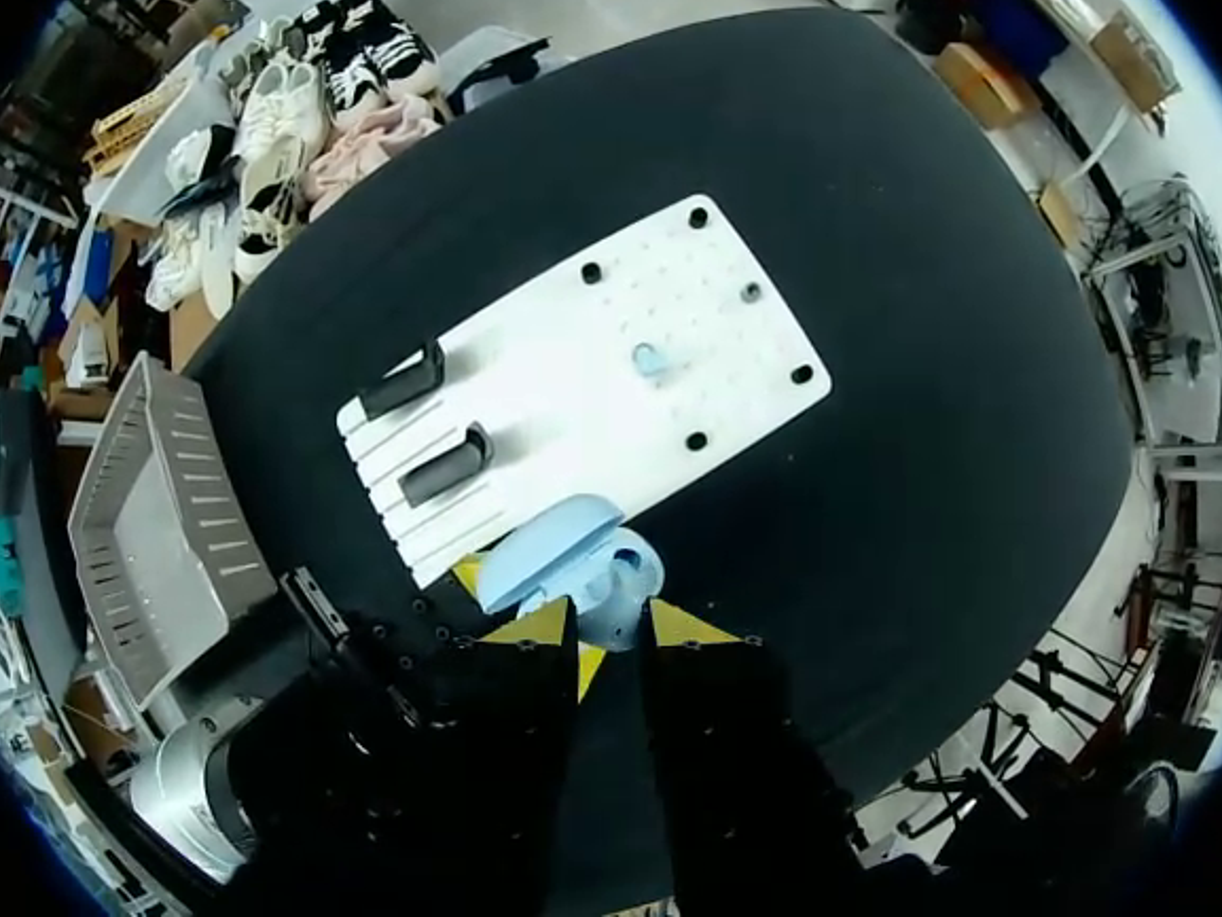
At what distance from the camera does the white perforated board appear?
Roughly 26.7cm
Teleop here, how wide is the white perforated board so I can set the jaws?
Roughly 15.8cm
